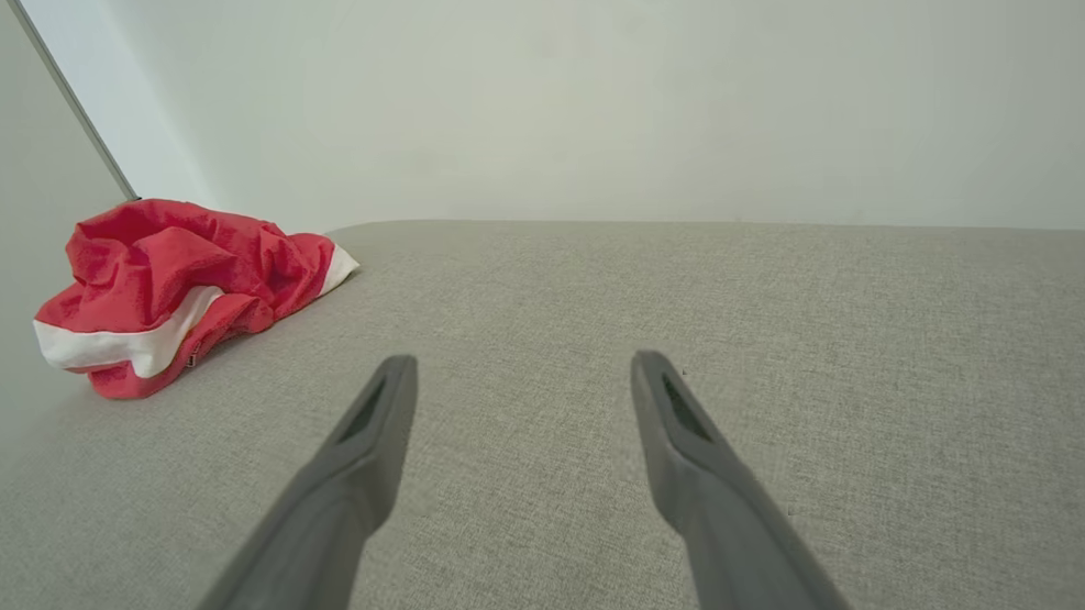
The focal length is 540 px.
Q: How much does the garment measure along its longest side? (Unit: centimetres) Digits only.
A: 18.5
